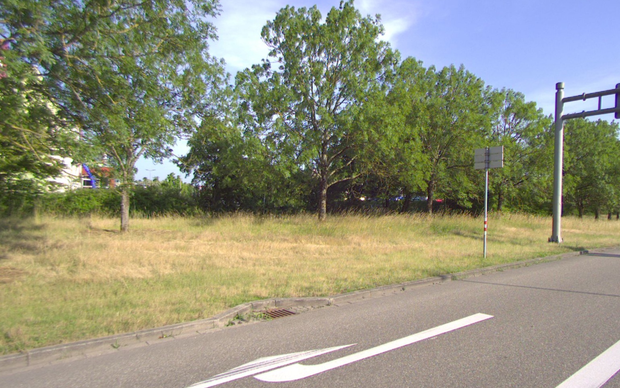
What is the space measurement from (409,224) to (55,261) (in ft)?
44.2

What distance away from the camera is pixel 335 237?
1440 centimetres

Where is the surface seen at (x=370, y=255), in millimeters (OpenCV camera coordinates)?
(1826, 1778, 11847)

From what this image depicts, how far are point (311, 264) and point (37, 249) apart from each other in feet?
23.5

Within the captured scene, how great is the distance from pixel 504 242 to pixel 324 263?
33.2 feet

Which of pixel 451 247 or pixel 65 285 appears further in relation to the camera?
pixel 451 247

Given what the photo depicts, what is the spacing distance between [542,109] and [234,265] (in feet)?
106

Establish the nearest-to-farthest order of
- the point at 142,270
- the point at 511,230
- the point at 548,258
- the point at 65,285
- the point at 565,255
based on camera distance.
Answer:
the point at 65,285, the point at 142,270, the point at 548,258, the point at 565,255, the point at 511,230

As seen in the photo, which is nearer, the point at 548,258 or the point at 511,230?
the point at 548,258

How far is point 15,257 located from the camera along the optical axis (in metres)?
9.34

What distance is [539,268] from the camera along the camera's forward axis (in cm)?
1043

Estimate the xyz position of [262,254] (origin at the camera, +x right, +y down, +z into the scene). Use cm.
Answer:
(-129, 160, 1098)

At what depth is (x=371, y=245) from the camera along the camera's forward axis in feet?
45.9

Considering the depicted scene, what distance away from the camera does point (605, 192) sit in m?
42.0

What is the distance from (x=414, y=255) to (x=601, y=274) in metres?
4.73

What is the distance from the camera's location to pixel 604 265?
436 inches

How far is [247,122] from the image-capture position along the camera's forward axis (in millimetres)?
17744

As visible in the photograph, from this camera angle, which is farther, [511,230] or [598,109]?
[511,230]

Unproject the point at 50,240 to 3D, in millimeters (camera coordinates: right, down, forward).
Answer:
(-7072, 1214, 11124)

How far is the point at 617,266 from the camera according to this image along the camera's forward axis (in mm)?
10962

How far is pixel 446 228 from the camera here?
62.6ft

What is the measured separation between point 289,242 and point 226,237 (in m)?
2.19

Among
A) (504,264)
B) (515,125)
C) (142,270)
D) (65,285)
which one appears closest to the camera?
(65,285)
